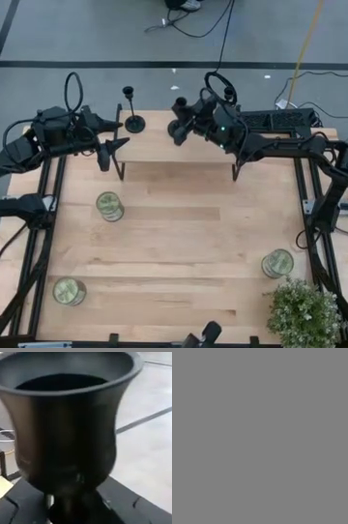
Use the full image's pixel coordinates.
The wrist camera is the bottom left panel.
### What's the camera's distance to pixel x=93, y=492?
3.2 in

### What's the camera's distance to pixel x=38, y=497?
2.9 in

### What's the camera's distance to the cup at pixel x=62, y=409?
2.5 in

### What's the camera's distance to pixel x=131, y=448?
99.1 in

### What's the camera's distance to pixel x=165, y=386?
158.3 in

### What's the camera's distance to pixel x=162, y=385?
160.0 in

